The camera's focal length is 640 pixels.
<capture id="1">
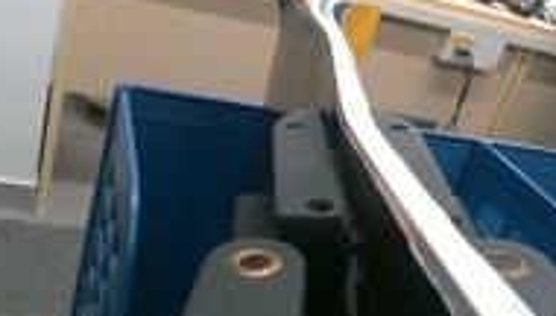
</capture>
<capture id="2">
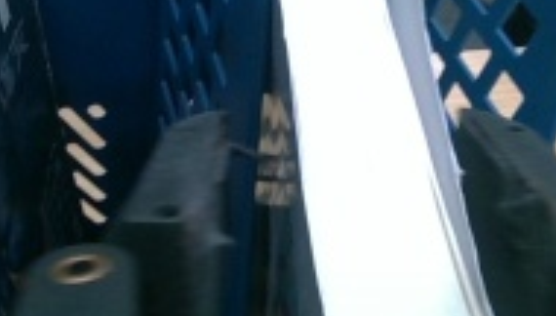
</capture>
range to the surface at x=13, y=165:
0.17 meters.
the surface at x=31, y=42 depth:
0.18 meters.
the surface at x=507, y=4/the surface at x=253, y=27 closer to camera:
The surface at x=253, y=27.
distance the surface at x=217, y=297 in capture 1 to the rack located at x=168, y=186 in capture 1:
0.19 meters.
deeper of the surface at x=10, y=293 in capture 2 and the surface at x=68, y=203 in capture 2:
The surface at x=68, y=203 in capture 2.
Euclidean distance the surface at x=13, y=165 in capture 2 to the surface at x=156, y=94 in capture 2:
0.07 meters.
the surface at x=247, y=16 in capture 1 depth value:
1.47 meters.
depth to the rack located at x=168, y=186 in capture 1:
0.25 meters.
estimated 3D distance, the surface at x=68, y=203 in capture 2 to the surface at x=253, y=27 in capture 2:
0.16 meters.
